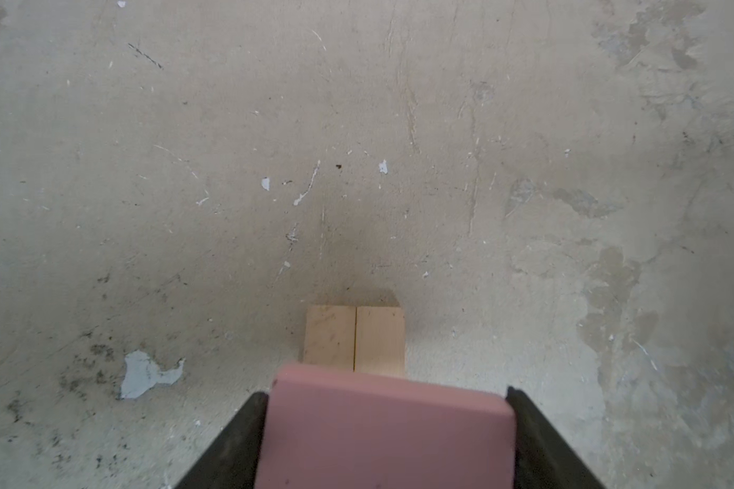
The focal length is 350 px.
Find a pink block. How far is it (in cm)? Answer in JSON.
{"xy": [386, 454], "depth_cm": 8.3}
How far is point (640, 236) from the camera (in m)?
0.216
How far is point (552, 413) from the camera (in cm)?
18.5
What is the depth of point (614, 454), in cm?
18.1
